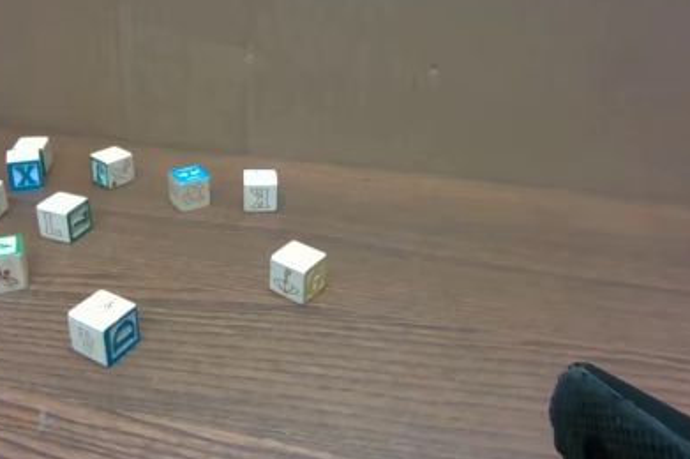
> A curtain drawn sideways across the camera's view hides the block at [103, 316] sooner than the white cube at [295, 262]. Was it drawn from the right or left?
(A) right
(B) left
B
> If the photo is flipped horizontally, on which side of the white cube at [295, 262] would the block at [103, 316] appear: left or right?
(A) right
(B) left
A
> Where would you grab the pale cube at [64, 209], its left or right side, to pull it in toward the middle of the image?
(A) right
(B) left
A
